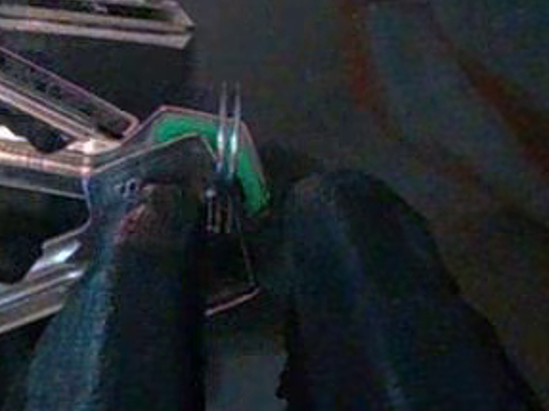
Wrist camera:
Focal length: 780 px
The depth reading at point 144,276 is 72 millimeters.
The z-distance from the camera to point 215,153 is 115 millimeters.
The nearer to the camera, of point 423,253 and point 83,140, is point 423,253.
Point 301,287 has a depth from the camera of 80 millimeters.
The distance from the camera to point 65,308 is 73 millimeters.
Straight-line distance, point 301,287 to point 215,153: 40 millimeters.
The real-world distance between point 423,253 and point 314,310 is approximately 12 millimeters.
